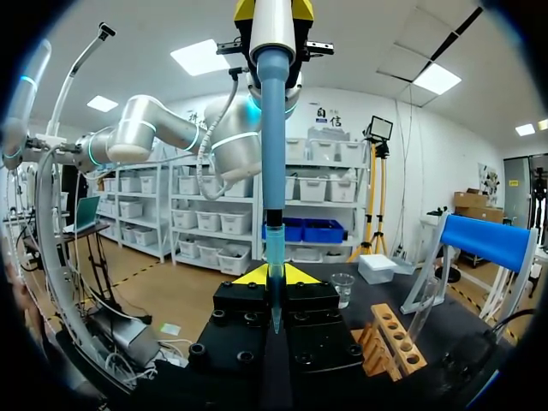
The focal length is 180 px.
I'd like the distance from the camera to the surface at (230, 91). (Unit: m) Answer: 2.45 m
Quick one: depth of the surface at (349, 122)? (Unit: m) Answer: 2.26 m
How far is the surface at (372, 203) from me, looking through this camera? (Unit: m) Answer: 1.65 m
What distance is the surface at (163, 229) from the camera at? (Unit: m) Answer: 2.31 m
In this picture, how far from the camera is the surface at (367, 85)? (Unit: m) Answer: 1.98 m
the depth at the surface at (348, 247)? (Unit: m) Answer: 2.19 m
